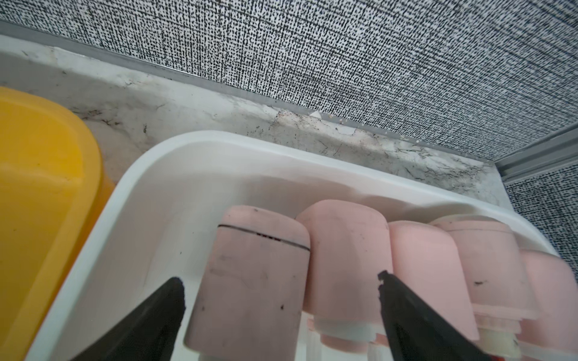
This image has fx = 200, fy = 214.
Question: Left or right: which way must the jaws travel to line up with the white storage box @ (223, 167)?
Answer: left

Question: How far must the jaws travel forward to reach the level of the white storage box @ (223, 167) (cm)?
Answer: 7.0

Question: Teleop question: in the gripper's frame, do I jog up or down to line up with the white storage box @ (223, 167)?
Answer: up

